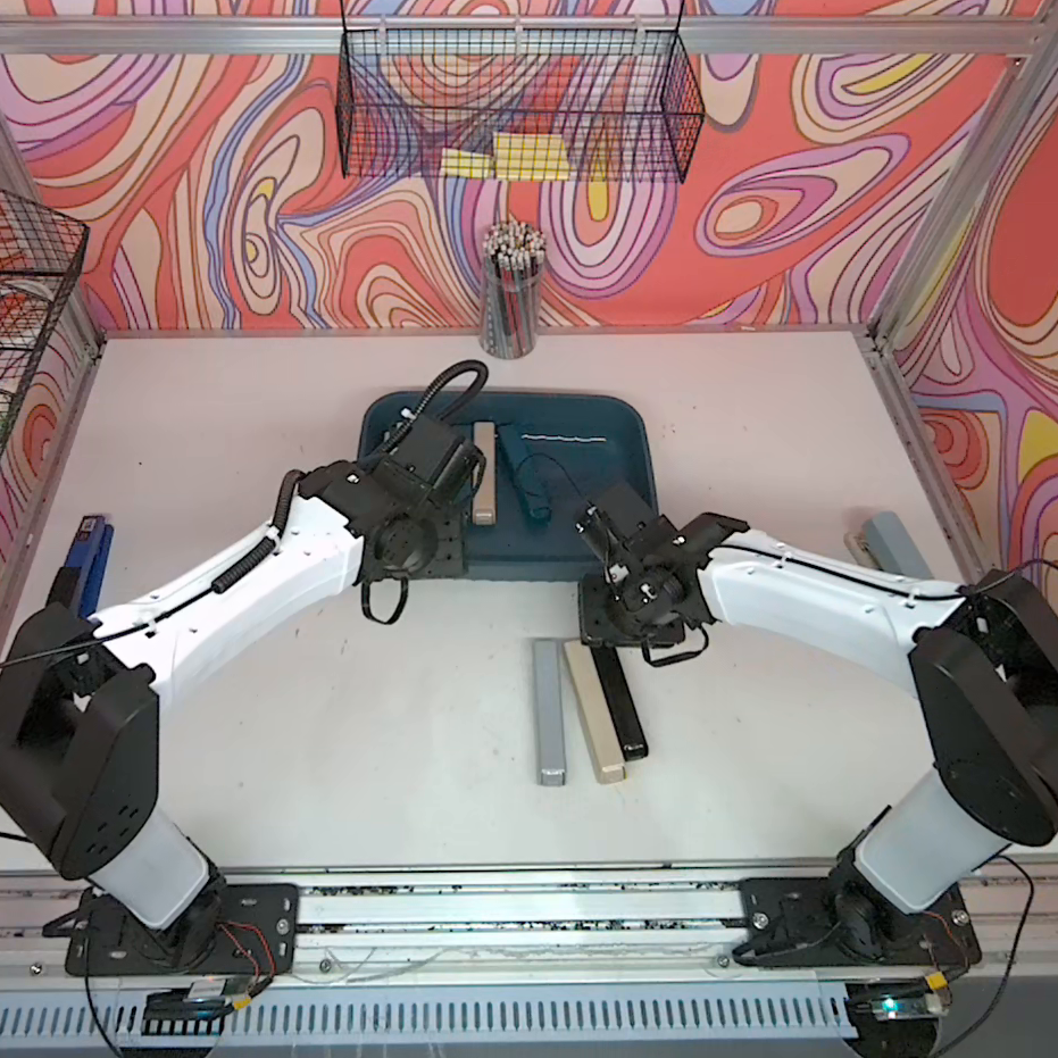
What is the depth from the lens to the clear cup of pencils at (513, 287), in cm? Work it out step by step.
Opposite edges: (513, 215), (513, 359)
True size: about 20.6 cm
Size in the image = 359 - 215 = 144 px
Focal length: about 830 px
Distance = focal length * true size / size in the image = 830 * 20.6 / 144 = 118.7 cm
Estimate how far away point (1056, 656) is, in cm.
47.8
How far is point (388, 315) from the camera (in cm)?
124.0
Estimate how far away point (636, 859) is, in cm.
79.9
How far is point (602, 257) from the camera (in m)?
1.176
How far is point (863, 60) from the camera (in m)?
0.962
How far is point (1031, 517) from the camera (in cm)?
96.2
